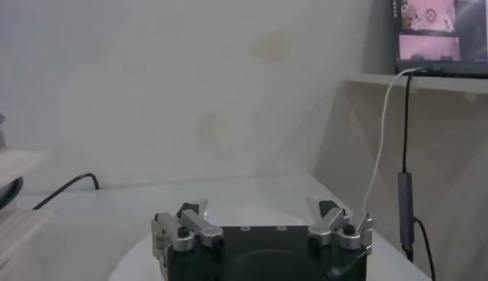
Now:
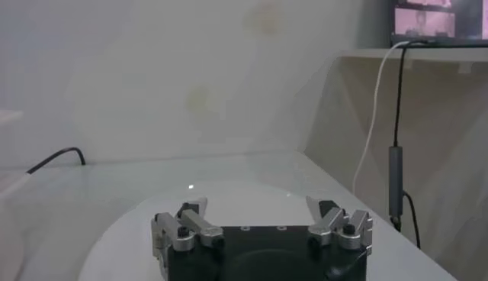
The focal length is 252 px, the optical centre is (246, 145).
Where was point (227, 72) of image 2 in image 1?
[236, 99]
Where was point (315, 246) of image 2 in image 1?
on the gripper
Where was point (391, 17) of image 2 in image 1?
[395, 43]
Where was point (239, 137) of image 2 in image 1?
[248, 161]
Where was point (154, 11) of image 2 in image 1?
[167, 44]
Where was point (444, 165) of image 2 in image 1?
[457, 186]
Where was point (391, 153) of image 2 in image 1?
[400, 178]
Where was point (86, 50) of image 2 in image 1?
[104, 81]
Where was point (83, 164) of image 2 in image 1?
[97, 189]
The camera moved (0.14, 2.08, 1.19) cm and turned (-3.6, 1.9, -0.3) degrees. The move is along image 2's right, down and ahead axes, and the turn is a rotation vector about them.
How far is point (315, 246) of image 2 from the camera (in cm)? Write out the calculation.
Match in image 1: it moves with the camera, so can't triangulate
Estimated depth ≈ 14.8 cm
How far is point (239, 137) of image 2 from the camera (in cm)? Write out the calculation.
Match in image 1: (248, 161)
Lens distortion: small
Without the rotation = (248, 161) rotated by (3.6, -1.9, 0.3) degrees = (240, 145)
Disparity in y = 145 - 137 = 8 px, too small to triangulate
Estimated depth ≈ 63.8 cm
